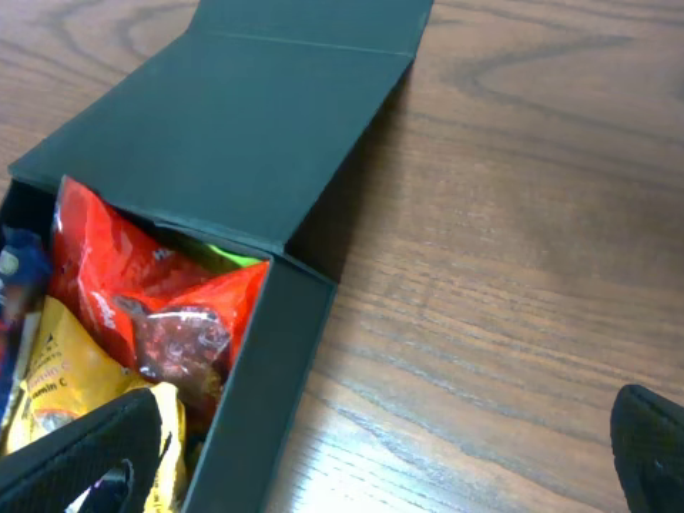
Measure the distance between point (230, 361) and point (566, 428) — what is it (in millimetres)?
180

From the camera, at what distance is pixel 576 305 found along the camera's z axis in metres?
0.246

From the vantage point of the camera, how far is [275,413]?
26.5 cm

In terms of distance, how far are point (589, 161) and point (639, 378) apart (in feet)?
0.408

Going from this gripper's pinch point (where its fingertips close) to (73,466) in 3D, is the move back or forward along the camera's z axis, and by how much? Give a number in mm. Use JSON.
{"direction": "back", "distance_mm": 18}

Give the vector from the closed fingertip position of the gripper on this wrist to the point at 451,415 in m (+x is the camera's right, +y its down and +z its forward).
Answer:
(0.054, 0.055, 0.161)

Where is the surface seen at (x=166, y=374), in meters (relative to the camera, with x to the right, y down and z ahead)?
(-0.099, 0.067, 0.272)

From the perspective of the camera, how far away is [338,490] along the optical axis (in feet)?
0.876

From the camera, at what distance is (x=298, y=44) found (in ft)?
1.138

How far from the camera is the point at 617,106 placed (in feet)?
0.861

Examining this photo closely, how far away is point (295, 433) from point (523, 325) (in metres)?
0.150

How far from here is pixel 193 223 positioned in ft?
0.803

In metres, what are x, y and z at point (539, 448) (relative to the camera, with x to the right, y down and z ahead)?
(0.105, 0.102, 0.236)

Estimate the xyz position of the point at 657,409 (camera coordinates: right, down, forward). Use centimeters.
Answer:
(5.5, 2.7, 7.6)

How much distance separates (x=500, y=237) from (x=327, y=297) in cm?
11.1

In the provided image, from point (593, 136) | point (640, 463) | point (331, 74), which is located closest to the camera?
point (640, 463)

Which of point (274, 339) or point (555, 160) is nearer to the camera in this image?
point (274, 339)

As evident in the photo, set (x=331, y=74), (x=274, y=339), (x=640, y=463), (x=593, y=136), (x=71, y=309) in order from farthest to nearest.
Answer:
(x=331, y=74) > (x=71, y=309) > (x=593, y=136) > (x=274, y=339) > (x=640, y=463)

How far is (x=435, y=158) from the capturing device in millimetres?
294

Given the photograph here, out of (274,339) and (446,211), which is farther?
(446,211)

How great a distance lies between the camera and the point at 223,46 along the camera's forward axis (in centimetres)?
36.4

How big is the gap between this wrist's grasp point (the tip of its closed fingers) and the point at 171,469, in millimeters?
168

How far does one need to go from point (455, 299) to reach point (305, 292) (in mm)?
87

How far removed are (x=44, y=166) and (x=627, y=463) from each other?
0.328 meters

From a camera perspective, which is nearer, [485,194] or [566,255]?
[566,255]

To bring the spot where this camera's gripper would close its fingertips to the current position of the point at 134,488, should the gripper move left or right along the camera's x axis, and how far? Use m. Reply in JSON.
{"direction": "left", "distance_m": 0.047}

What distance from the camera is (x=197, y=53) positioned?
363 millimetres
